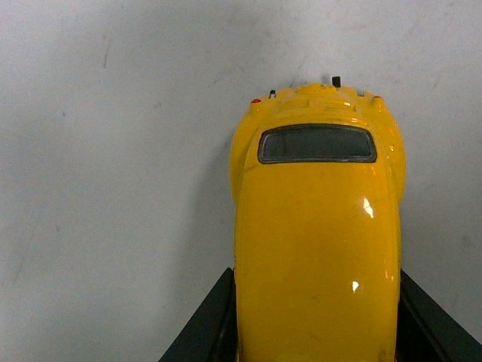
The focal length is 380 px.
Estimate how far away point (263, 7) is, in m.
0.124
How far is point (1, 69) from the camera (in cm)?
15.0
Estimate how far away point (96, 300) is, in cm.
14.2
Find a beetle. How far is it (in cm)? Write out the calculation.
Position in the image: (315, 236)
Opposite edges: (234, 245), (400, 245)
Span in pixels = 400 - 234 = 166 px
Real span ≈ 3.5 cm
Distance from the camera = focal length · real span / span in pixels = 380 · 3.5 / 166 = 8.0 cm
